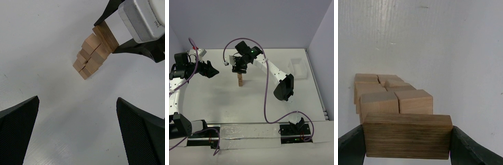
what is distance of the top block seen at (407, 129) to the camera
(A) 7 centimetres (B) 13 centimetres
(B) 13 centimetres
